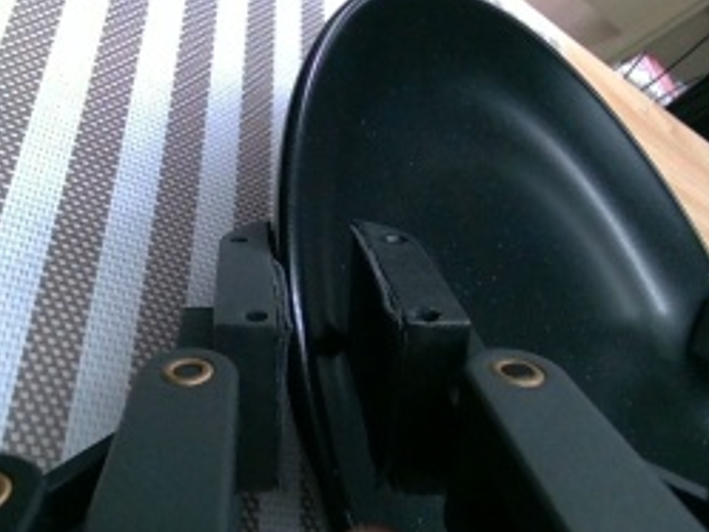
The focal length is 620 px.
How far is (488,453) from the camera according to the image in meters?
0.067

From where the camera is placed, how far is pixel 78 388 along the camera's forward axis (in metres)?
0.119

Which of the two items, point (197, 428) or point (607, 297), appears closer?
point (197, 428)

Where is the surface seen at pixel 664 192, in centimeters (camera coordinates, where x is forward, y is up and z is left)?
(24.2, 2.7, -11.1)

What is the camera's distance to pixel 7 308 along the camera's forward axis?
115 millimetres

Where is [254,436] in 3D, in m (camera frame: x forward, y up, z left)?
(0.077, -0.021, 0.013)

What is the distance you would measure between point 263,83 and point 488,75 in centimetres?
7.8

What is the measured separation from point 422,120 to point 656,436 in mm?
122

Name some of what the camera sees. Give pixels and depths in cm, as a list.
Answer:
- placemat (83, 157): 13.9 cm
- plate (511, 186): 22.2 cm

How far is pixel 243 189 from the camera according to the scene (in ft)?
0.556

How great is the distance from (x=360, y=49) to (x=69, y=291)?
0.336 feet

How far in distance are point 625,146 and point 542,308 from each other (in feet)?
0.249

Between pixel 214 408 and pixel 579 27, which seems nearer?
pixel 214 408

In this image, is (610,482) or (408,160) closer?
(610,482)

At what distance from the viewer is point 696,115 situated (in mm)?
1495

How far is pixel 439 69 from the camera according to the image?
207 millimetres

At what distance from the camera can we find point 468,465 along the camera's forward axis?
0.243ft

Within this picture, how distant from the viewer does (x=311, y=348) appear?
0.090m
